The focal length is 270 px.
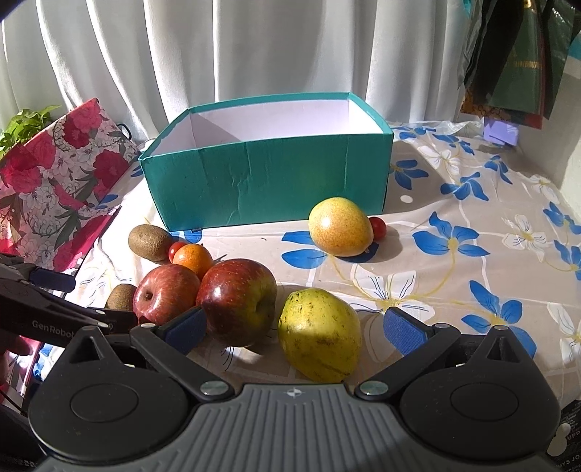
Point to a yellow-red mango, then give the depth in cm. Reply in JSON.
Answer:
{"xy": [339, 226], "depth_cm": 25.3}

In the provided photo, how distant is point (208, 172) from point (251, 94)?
14.23 inches

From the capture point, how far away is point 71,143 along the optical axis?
0.362 meters

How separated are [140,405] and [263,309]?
15.1cm

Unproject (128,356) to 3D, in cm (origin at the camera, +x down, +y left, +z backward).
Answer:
(3.8, 5.6, -7.4)

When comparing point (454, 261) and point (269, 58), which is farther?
point (269, 58)

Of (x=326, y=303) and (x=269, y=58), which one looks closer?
(x=326, y=303)

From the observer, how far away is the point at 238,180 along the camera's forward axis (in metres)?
0.286

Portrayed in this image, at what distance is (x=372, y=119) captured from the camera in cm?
32.9

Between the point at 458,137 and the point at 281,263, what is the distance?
55.8 cm

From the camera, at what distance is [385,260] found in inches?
10.89

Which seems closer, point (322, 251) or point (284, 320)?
point (284, 320)

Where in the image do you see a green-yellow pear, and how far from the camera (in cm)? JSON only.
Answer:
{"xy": [319, 334], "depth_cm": 16.7}

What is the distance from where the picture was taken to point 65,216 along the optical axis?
13.73 inches

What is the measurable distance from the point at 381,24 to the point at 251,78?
0.310 meters

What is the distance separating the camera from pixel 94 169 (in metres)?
0.409

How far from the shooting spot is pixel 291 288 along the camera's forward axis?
25.9 cm

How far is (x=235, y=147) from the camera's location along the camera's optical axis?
0.257m

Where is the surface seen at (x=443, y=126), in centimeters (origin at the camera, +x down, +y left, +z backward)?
(-29.1, -37.1, -55.0)
